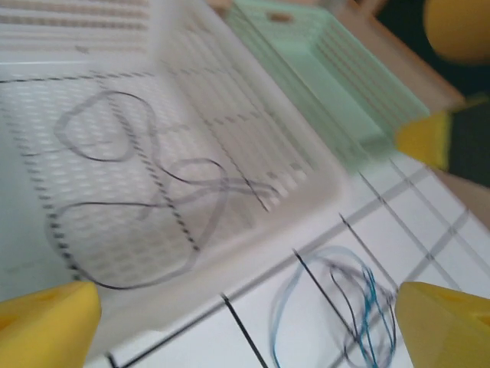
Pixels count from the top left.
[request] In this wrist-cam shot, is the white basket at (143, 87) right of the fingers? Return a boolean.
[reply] False
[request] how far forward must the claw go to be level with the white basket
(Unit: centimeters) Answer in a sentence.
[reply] Projected onto the approach axis, the distance from the fingertips to the white basket comes to 32.5 centimetres.
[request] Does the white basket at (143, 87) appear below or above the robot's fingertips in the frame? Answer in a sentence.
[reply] The white basket at (143, 87) appears above the robot's fingertips in the frame.
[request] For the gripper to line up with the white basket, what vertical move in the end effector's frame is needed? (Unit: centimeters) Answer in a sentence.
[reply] In the wrist camera image, the vertical offset of the white basket from the gripper's pointing line is 1.4 centimetres up.
